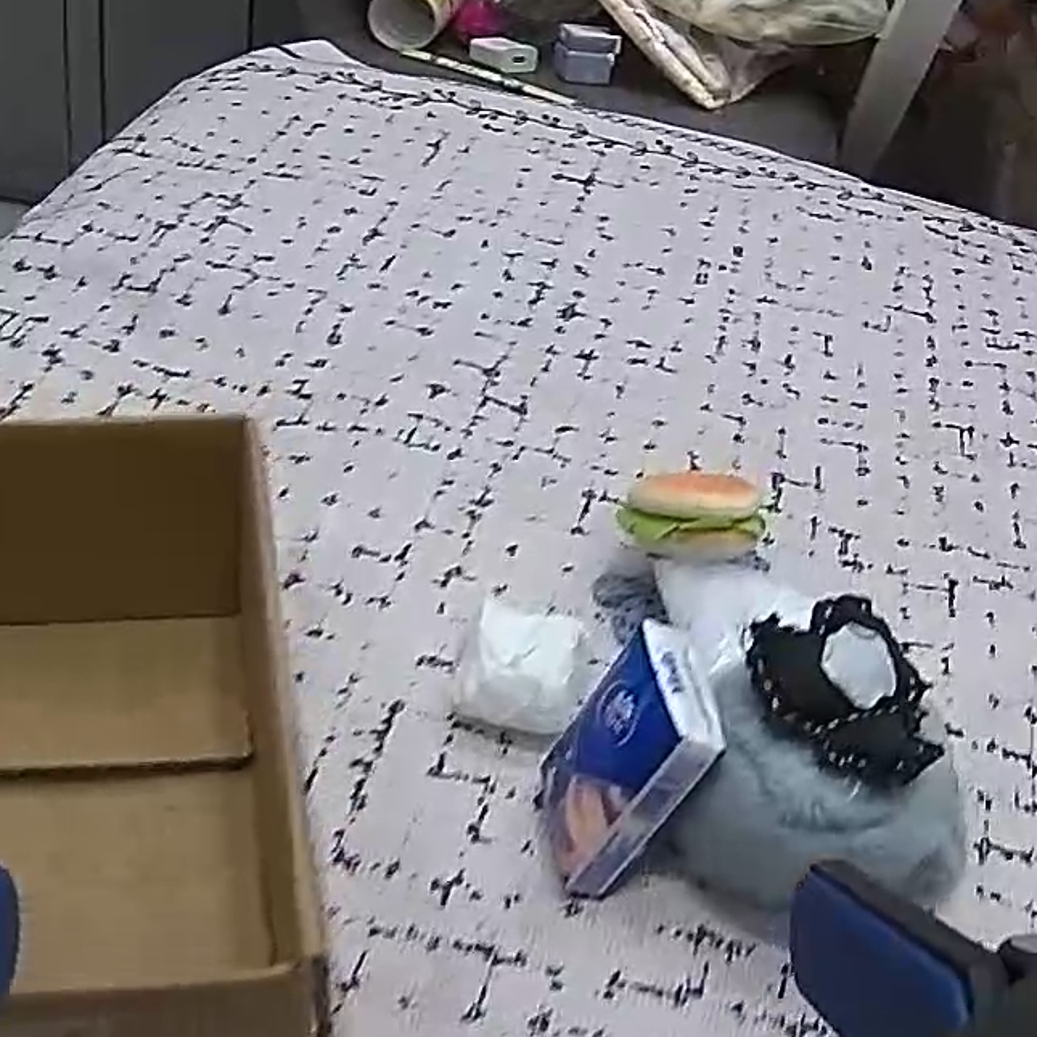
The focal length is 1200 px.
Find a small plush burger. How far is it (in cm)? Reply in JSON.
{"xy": [676, 510], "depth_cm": 42.2}
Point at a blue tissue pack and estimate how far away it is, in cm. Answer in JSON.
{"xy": [648, 735], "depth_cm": 34.0}
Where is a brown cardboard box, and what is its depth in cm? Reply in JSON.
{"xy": [15, 640], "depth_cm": 42.5}
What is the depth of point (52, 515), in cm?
39.8
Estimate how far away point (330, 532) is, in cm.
48.2
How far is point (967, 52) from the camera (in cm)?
88.6
